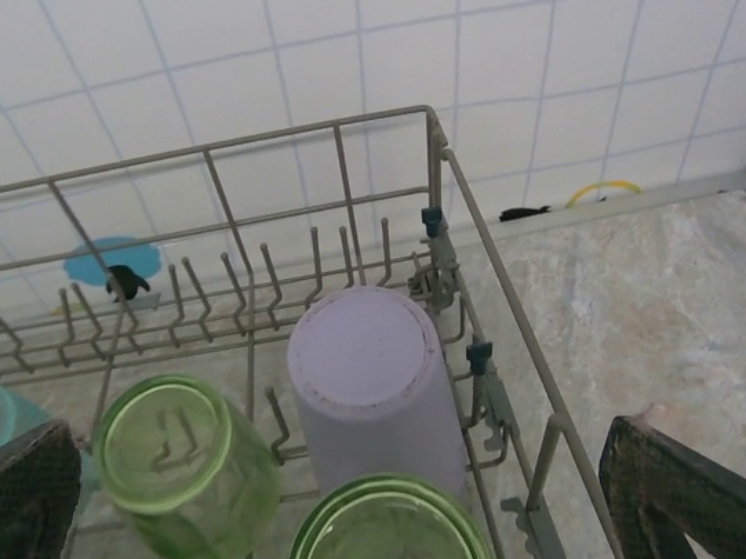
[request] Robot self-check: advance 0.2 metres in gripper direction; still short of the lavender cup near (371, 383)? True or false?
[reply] false
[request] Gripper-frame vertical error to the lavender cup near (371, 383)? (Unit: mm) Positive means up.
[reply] -59
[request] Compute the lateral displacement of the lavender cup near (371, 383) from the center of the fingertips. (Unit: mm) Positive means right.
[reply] 13
